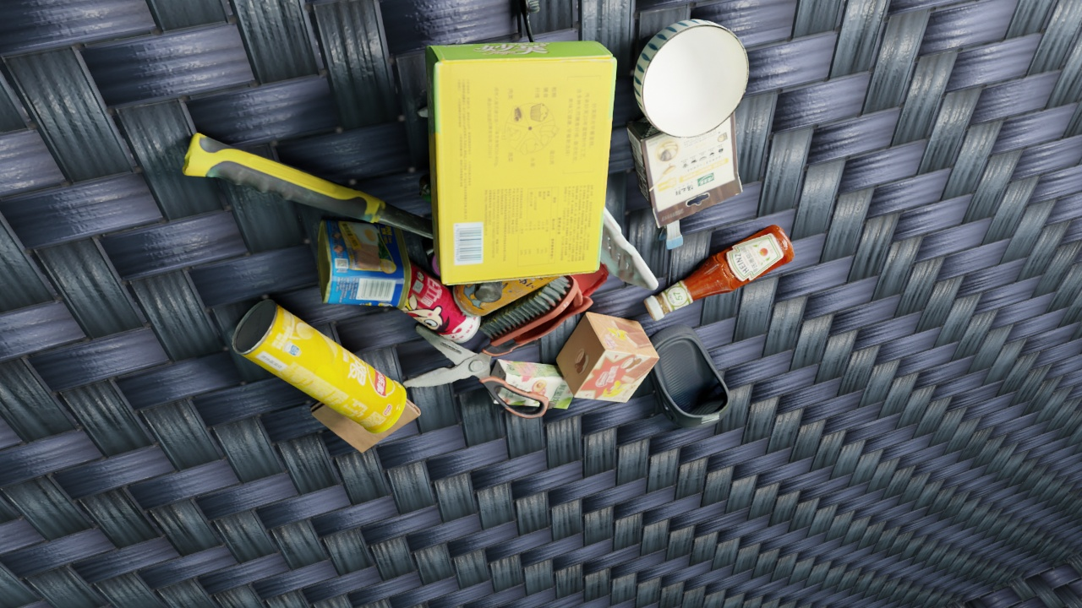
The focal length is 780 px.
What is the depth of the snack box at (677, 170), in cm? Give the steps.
Edge pixels: (635, 168), (738, 168)
Actual size ≈ 11.8 cm
Size in the image = 738 - 635 = 103 px
Depth = focal length × actual size / size in the image = 780 × 11.8 / 103 = 89.4 cm
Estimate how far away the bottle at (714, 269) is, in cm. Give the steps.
Edge pixels: (647, 312), (788, 238)
Actual size ≈ 21.5 cm
Size in the image = √((788 - 647)² + (312 - 238)²) = 159 px
Depth = focal length × actual size / size in the image = 780 × 21.5 / 159 = 105.5 cm
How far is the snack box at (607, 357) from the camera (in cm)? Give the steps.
Edge pixels: (556, 357), (659, 357)
Actual size ≈ 14.2 cm
Size in the image = 659 - 556 = 103 px
Depth = focal length × actual size / size in the image = 780 × 14.2 / 103 = 107.5 cm
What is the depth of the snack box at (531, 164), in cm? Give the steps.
Edge pixels: (516, 43), (516, 279)
Actual size ≈ 21.7 cm
Size in the image = 279 - 43 = 236 px
Depth = focal length × actual size / size in the image = 780 × 21.7 / 236 = 71.7 cm
